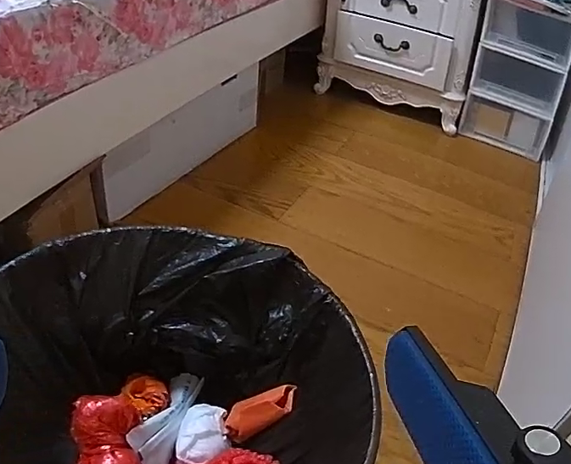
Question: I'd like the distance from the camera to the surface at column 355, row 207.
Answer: 1.361 m

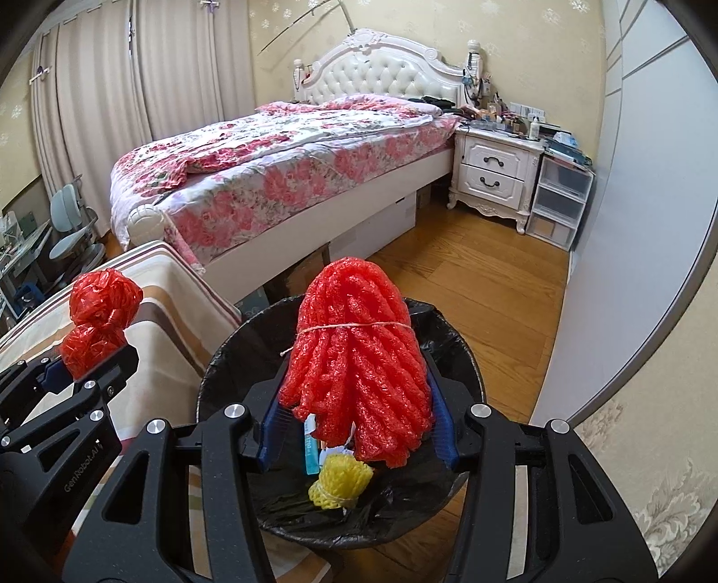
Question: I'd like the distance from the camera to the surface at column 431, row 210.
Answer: 1.689 m

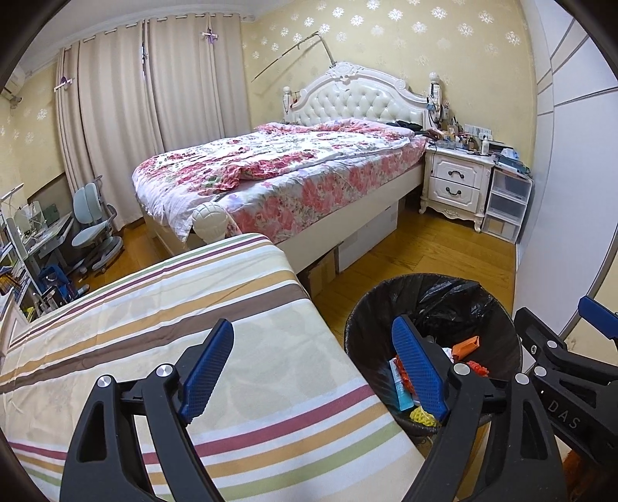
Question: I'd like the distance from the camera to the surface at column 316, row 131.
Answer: 1.791 m

